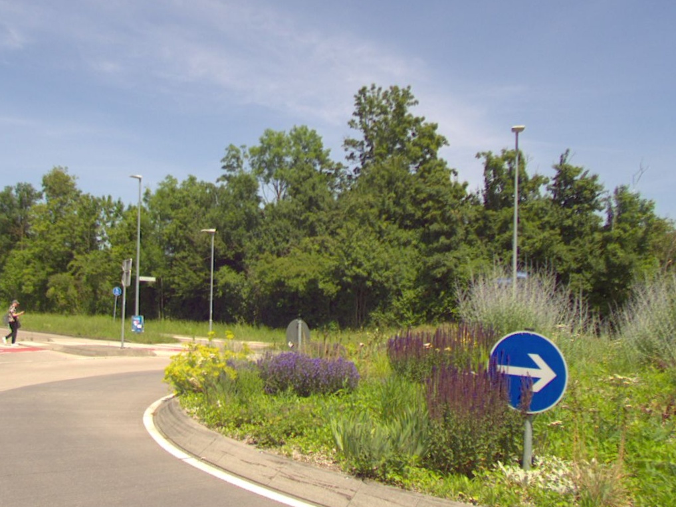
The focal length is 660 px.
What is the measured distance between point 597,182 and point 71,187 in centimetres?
5533

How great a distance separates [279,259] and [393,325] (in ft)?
31.9

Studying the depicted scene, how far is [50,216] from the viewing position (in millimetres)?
69637

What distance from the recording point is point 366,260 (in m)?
36.8

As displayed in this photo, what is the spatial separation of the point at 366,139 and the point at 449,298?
18012 mm

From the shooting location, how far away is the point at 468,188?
39.6 meters

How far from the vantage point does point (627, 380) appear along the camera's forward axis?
588 centimetres

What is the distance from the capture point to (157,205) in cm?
4887

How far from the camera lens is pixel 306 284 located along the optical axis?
39720mm

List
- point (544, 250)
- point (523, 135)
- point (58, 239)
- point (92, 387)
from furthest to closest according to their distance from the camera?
point (58, 239), point (544, 250), point (523, 135), point (92, 387)

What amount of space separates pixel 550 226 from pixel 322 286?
39.9ft

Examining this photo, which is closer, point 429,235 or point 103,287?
point 429,235

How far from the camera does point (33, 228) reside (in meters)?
68.9

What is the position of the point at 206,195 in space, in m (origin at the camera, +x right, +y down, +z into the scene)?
(-11.01, -4.76, 54.67)

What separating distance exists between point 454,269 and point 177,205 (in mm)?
23992

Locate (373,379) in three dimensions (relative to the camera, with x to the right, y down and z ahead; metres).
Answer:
(0.49, 1.77, 9.78)

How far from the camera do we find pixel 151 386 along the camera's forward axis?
41.4ft

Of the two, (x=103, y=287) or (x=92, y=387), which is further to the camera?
(x=103, y=287)

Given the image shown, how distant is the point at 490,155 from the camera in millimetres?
39213

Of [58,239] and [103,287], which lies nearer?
[103,287]

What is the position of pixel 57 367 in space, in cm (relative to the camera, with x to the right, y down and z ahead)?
(-808, 321, 1810)

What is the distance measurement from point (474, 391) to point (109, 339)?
99.0ft

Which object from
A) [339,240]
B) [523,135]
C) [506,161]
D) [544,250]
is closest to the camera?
[523,135]
